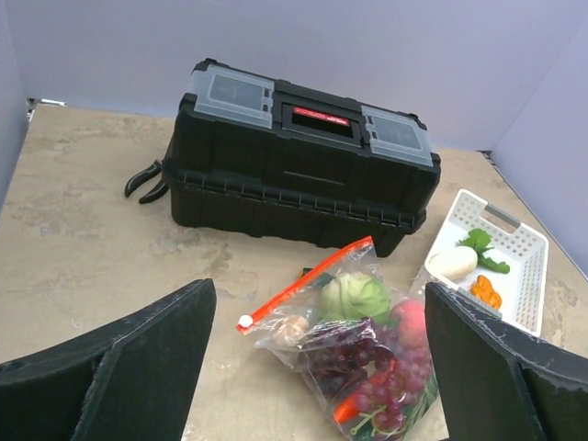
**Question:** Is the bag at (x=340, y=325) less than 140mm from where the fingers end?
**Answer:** no

